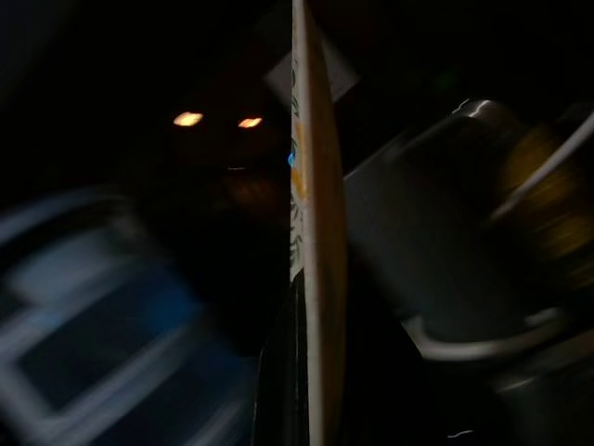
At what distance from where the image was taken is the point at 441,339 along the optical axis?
0.368 metres

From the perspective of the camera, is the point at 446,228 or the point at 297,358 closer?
the point at 297,358

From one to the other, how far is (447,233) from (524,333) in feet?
0.375

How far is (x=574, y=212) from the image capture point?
0.371 meters

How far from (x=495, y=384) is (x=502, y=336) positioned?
53 millimetres

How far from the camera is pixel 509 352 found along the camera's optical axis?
1.139 feet

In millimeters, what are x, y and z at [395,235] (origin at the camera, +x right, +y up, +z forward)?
(95, -21, 361)

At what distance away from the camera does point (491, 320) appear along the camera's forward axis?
35.1cm

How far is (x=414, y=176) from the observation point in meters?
0.357

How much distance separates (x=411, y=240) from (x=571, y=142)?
154 mm

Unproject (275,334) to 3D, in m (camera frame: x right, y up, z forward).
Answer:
(-0.004, -0.023, 0.071)

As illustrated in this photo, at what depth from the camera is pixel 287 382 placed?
2.51 inches

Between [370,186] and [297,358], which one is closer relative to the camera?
[297,358]

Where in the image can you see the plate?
(311, 232)

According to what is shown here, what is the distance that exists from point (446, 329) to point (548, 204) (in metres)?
0.161

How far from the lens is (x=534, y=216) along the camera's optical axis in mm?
378

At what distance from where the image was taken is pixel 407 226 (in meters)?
0.357
